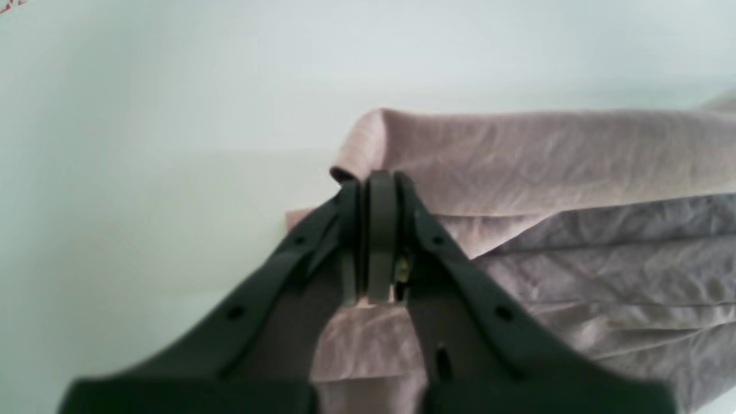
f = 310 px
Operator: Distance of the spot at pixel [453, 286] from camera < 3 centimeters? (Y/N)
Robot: N
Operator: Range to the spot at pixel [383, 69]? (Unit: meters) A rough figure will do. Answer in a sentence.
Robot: Measured from the camera, the spot at pixel [383, 69] is 0.18 meters away.
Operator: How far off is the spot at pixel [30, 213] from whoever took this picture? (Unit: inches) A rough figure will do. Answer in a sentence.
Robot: The spot at pixel [30, 213] has a depth from the camera of 7 inches.
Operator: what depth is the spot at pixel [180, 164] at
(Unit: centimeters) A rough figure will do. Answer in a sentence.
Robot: The distance between the lens and the spot at pixel [180, 164] is 18 centimeters.
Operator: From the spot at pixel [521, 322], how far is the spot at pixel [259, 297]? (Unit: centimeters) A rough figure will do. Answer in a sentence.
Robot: The spot at pixel [521, 322] and the spot at pixel [259, 297] are 5 centimeters apart.
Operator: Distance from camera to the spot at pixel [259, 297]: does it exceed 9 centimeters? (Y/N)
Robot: N
